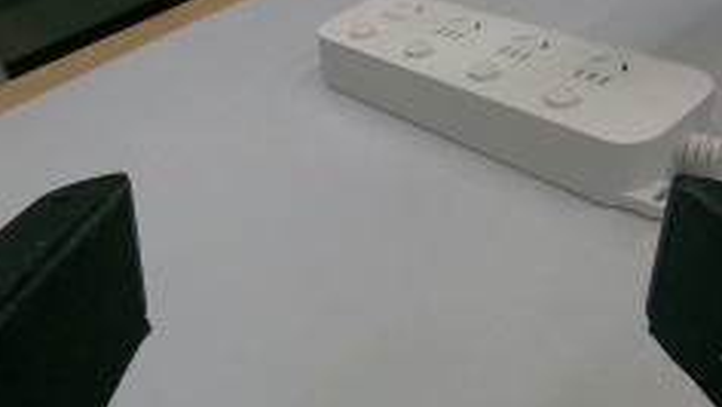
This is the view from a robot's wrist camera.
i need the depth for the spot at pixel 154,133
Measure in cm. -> 39.1cm
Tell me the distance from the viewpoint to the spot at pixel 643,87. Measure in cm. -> 28.6cm
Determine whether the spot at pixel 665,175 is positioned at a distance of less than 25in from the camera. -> Yes
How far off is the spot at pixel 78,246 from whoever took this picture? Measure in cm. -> 8.4cm
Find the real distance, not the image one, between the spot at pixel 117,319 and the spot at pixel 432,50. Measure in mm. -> 276mm
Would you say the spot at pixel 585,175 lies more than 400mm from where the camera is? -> No
